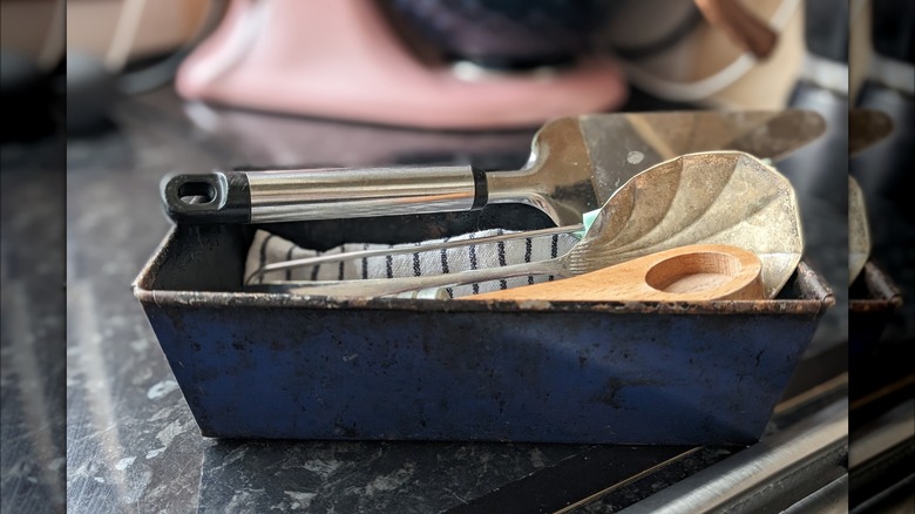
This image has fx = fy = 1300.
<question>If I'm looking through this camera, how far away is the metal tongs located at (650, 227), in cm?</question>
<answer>About 49.0 centimeters from the camera.</answer>
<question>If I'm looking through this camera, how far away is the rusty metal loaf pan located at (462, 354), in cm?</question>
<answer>About 45.4 centimeters from the camera.</answer>
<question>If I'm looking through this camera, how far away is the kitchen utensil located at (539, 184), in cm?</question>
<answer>About 50.7 centimeters from the camera.</answer>
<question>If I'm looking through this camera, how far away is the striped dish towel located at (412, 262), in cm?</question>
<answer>About 51.0 centimeters from the camera.</answer>
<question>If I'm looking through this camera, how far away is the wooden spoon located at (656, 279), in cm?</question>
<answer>About 46.9 centimeters from the camera.</answer>
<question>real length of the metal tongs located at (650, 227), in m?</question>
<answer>About 0.190 meters.</answer>
